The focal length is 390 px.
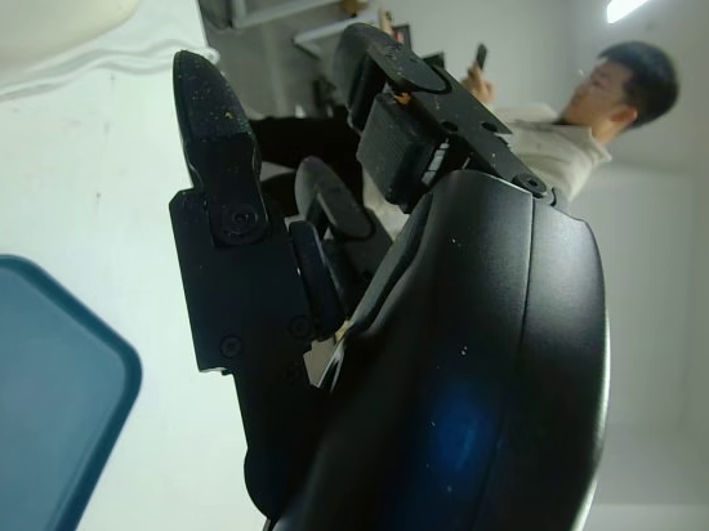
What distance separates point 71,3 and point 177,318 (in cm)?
34.6

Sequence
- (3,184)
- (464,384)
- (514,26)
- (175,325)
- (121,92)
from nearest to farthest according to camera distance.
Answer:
(464,384)
(3,184)
(121,92)
(175,325)
(514,26)

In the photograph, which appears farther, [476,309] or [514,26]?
[514,26]

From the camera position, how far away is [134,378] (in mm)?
329

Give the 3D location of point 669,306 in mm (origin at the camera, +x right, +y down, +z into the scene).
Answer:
(2273, 292, 2921)

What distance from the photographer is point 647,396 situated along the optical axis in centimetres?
304.4

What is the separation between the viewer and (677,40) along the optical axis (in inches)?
101.52

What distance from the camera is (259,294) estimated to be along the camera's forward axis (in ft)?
0.241

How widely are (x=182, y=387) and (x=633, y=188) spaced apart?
3348mm

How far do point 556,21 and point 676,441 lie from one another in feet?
10.446

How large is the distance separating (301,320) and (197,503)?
0.455 m

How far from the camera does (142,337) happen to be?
0.352m

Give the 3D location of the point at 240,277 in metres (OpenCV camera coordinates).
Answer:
(-0.022, 0.002, 0.074)

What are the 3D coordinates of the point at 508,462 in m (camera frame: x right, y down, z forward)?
(0.021, 0.027, 0.055)

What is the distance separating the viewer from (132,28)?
0.372 metres

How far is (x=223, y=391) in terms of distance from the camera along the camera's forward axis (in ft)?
1.589

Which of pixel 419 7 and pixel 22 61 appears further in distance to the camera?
pixel 419 7

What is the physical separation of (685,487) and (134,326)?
153.18 inches

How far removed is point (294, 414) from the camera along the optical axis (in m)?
0.068

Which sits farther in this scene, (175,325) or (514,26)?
(514,26)

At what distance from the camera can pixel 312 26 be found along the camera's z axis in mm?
2752

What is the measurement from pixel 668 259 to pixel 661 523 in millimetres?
1847

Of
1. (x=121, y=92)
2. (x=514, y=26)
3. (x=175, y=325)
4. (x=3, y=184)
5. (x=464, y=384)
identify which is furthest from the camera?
(x=514, y=26)
